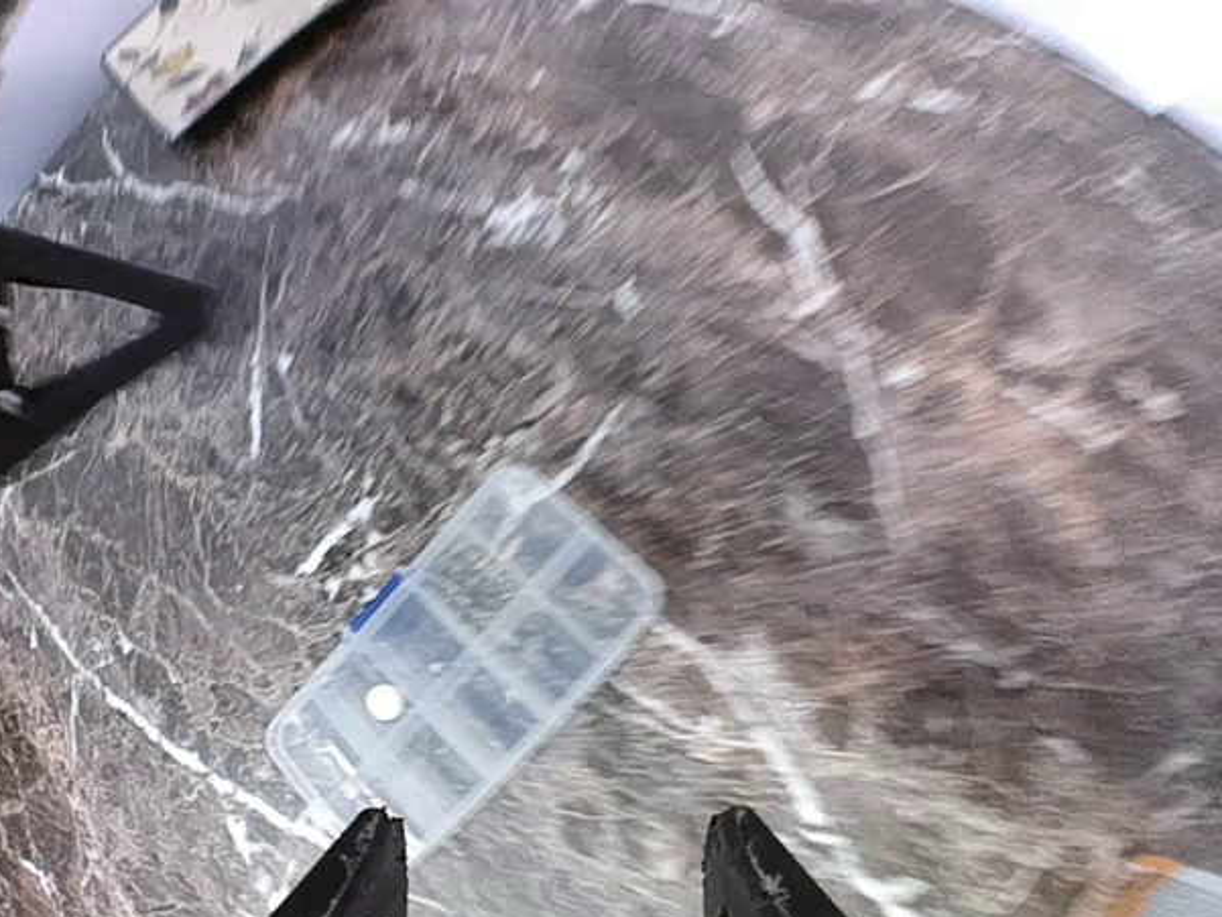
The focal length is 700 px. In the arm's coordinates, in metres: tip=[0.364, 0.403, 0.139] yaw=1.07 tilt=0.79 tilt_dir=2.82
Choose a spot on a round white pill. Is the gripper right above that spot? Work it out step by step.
Round white pill: at (383, 700)
Where the gripper would land: (625, 777)
Offset right in the image: about -0.079 m
Offset up in the image: about 0.024 m
Image right, in the arm's axes = (cos(yaw), sin(yaw)) = (cos(1.07), sin(1.07)) = (0.480, 0.877)
Image up, in the arm's axes = (-sin(yaw), cos(yaw)) = (-0.877, 0.480)
Move = offset right * image right + offset up * image up = -0.079 * (0.480, 0.877) + 0.024 * (-0.877, 0.480) = (-0.059, -0.058) m
New position = tip + move = (0.364, 0.403) + (-0.059, -0.058) = (0.305, 0.345) m
Length of the move = sqrt((-0.059)^2 + (-0.058)^2) = 0.083 m
Lined up (within 0.02 m)? 0.083 >= 0.02, so no
